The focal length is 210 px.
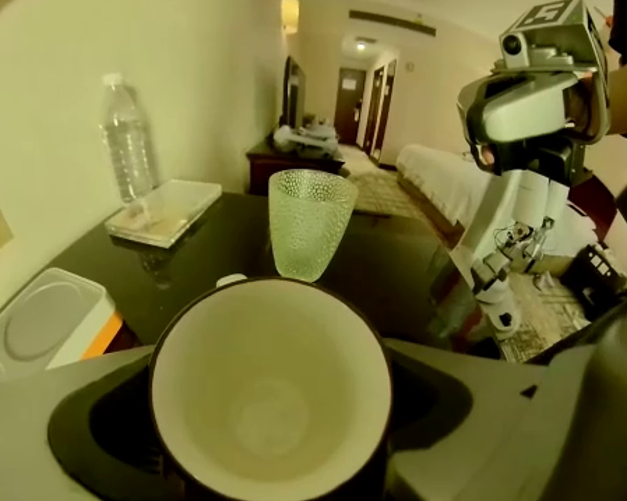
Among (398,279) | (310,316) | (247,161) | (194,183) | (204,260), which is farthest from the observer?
(247,161)

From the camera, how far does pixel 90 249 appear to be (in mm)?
186

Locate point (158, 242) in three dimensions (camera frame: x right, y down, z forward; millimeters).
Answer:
(-187, -9, 213)

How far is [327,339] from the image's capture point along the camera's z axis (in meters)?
0.090

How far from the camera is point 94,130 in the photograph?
18.3 cm

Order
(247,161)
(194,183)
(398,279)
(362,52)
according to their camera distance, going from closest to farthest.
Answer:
(398,279), (194,183), (247,161), (362,52)

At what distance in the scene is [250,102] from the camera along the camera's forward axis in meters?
0.903

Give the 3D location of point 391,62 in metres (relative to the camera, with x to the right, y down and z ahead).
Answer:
(1.541, -3.225, 2.932)

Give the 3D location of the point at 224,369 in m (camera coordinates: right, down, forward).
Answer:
(-0.036, 0.051, 0.078)

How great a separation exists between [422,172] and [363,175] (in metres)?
0.948

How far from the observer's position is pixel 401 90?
3.008m

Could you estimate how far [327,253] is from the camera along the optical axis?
18.9 centimetres

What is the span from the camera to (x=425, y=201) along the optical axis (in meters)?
2.461

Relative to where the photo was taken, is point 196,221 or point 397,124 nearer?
point 196,221

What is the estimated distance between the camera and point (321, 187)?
204mm

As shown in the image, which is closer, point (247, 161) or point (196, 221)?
point (196, 221)

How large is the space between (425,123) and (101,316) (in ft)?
14.002

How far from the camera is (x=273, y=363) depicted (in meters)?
0.088

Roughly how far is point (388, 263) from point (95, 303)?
30.5cm

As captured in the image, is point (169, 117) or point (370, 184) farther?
point (370, 184)

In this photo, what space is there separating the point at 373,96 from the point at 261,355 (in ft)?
16.544

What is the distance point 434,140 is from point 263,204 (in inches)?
157.90

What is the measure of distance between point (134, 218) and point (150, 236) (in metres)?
0.056
